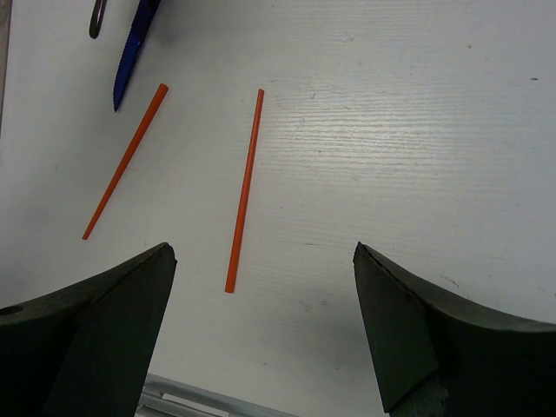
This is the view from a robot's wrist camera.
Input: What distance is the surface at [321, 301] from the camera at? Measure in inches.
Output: 11.6 inches
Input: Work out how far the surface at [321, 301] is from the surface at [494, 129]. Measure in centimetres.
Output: 19.2 centimetres
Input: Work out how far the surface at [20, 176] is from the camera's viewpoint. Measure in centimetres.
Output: 39.8 centimetres
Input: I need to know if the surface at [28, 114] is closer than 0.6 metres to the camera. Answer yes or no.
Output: Yes
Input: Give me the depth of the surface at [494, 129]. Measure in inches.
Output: 10.0 inches
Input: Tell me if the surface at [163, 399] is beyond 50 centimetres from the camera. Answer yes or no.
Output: No
